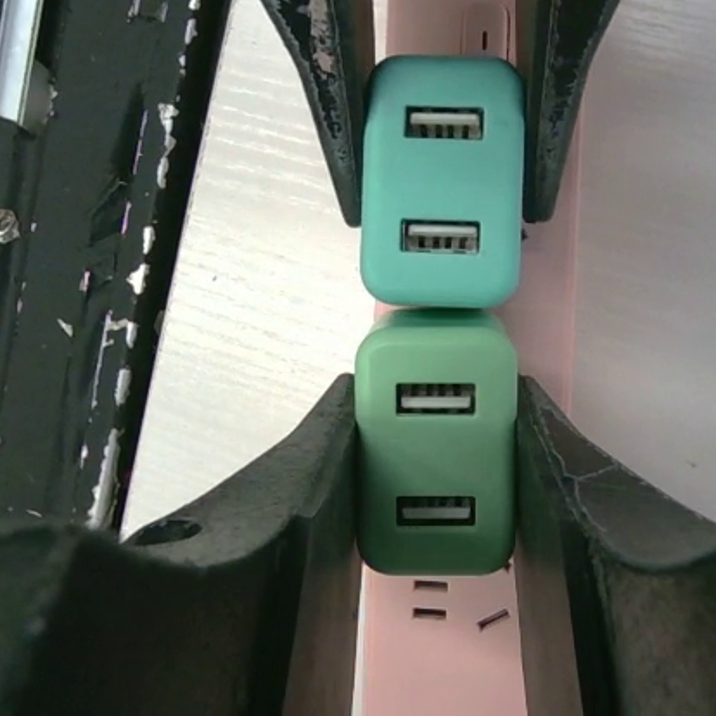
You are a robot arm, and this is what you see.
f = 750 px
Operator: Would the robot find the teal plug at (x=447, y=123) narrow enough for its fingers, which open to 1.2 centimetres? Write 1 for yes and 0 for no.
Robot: 0
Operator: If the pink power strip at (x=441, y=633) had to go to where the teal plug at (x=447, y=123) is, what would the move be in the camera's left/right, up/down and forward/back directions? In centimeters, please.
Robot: 0.1 centimetres to the right, then 10.0 centimetres up, then 4.2 centimetres back
